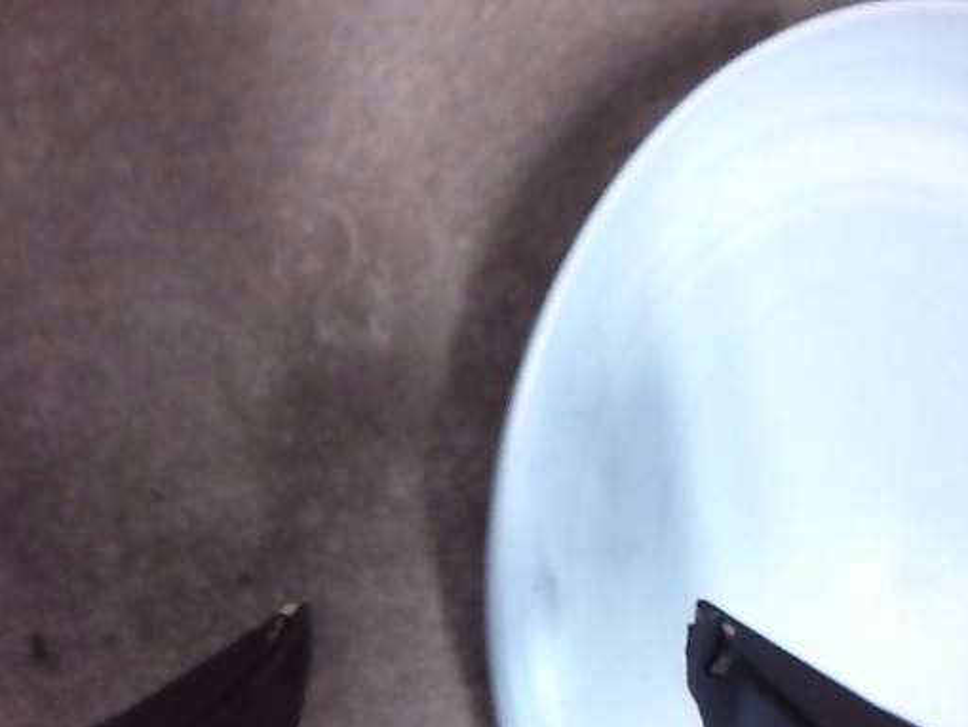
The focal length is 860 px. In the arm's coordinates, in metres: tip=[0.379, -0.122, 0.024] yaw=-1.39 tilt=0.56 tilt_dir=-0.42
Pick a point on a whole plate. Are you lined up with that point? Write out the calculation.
Whole plate: at (803, 408)
Spot straight below the gripper: (480, 627)
Error right in the image ≈ 0.068 m
Error up in the image ≈ 0.040 m
Image right, in the arm's axes = (cos(yaw), sin(yaw)) = (cos(-1.39), sin(-1.39)) = (0.180, -0.984)
Image up, in the arm's axes = (-sin(yaw), cos(yaw)) = (0.984, 0.180)
Move = error right × image right + error up × image up = 0.068 × (0.180, -0.984) + 0.040 × (0.984, 0.180) = (0.052, -0.060) m
Goal = tip + move = (0.379, -0.122) + (0.052, -0.060) = (0.431, -0.182) m
Length of the move = √(0.052² + (-0.060)²) = 0.079 m
Lined up (within 0.02 m)? 0.079 ≥ 0.02, so no
